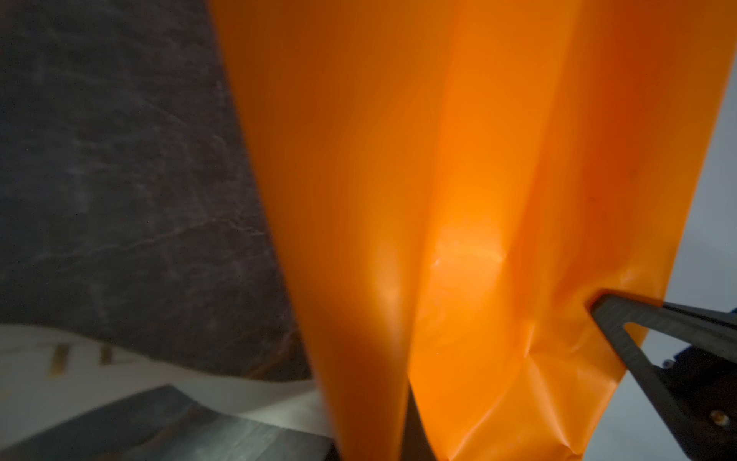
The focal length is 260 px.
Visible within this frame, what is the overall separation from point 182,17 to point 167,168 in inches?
1.42

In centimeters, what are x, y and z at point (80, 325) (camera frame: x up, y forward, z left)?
(-2.3, 6.3, 7.1)

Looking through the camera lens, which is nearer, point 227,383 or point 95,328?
point 95,328

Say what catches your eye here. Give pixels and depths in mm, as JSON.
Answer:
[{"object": "white printed ribbon", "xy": [80, 359], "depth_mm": 64}]

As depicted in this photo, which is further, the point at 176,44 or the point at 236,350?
the point at 236,350

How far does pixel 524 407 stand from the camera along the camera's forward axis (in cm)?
15.2

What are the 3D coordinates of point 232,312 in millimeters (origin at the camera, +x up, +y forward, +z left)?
(-26, 84, 45)

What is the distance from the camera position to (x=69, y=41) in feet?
0.182

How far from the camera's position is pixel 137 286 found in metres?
0.068

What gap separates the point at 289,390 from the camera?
100 mm

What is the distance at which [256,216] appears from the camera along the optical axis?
0.084 meters

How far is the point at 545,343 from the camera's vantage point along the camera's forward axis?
14.7cm

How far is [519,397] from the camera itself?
0.494 ft

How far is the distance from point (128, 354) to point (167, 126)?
5.7 cm

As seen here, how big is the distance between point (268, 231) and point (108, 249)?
38mm

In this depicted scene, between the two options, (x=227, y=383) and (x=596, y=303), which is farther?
(x=596, y=303)

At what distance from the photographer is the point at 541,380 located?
0.151 m
